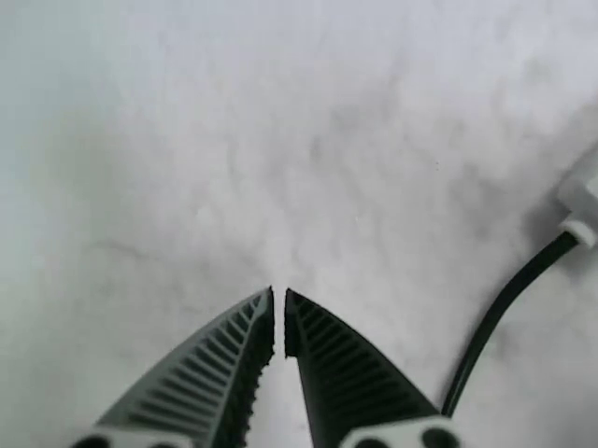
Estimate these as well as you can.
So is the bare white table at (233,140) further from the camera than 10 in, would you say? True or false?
false
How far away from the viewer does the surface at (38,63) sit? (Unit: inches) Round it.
8 in
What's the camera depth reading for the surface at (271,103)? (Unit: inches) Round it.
7 in
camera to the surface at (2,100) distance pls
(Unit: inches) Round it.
8 in
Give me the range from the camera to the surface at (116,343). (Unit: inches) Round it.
7 in
